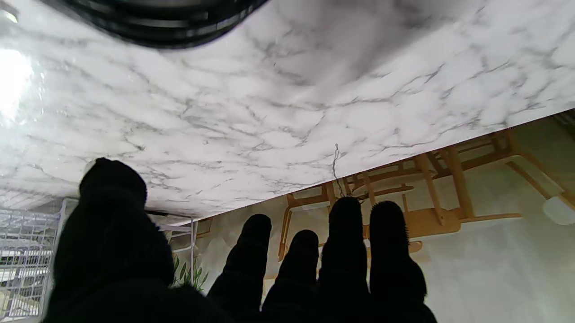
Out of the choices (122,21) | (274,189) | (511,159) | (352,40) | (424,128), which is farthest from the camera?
(511,159)

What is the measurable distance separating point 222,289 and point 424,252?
19.48 inches

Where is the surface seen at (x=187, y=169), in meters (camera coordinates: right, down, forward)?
(-0.120, -0.002, 0.312)

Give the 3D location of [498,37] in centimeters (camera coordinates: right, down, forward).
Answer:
(14.8, -9.1, 16.4)

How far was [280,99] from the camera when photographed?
0.20 m

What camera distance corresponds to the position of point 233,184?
0.39 m

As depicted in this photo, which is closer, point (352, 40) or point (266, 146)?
point (352, 40)

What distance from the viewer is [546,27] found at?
160 mm

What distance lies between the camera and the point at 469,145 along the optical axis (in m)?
0.54

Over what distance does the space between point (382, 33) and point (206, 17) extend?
105 millimetres

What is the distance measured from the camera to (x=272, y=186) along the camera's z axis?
16.56 inches

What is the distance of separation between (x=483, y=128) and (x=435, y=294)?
12.26 inches

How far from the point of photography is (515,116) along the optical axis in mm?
279

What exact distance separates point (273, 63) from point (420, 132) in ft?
0.70

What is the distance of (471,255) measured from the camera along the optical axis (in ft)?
1.43

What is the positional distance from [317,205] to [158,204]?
1.280 feet

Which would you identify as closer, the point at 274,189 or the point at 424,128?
the point at 424,128

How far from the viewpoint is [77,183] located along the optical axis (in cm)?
30.8

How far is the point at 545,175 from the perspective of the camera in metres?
0.43

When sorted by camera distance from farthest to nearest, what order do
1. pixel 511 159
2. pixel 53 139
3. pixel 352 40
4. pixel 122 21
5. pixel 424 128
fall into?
pixel 511 159
pixel 424 128
pixel 53 139
pixel 352 40
pixel 122 21

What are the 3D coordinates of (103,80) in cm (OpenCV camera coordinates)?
(-11.7, -6.0, 15.9)

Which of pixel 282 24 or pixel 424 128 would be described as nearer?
pixel 282 24

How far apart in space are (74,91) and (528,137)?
71.3cm
